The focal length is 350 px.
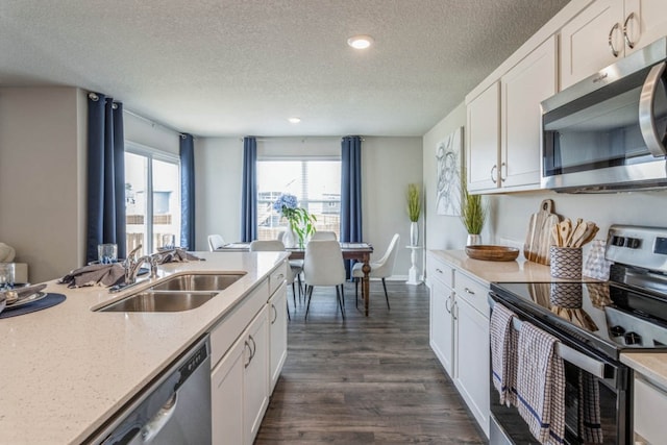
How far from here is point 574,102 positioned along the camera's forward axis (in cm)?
149

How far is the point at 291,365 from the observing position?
2756mm

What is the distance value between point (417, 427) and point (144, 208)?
14.6 ft

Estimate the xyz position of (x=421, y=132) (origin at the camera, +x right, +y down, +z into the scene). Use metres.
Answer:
(1.38, -1.40, 5.55)

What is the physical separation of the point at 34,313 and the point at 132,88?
2915 mm

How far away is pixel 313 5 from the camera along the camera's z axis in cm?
203

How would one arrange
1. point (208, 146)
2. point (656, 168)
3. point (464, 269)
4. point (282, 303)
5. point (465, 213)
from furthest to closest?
1. point (208, 146)
2. point (465, 213)
3. point (282, 303)
4. point (464, 269)
5. point (656, 168)

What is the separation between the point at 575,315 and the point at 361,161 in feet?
15.9

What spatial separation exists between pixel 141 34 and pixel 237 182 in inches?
145

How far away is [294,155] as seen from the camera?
5957 mm

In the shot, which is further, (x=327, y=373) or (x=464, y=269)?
(x=327, y=373)

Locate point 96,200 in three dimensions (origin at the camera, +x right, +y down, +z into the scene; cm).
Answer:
(-242, -22, 362)

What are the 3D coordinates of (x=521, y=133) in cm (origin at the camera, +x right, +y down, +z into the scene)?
(106, -50, 199)

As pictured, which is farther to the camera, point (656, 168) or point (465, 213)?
point (465, 213)

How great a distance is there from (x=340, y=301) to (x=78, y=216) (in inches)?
112

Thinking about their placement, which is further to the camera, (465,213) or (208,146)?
(208,146)

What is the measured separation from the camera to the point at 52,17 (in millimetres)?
2158

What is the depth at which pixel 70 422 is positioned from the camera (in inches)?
23.9

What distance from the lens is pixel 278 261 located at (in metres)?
2.43

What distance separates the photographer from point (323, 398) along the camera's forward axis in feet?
7.50

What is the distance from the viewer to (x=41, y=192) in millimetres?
3469

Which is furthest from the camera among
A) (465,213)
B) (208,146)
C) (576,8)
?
(208,146)

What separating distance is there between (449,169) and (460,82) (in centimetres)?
131
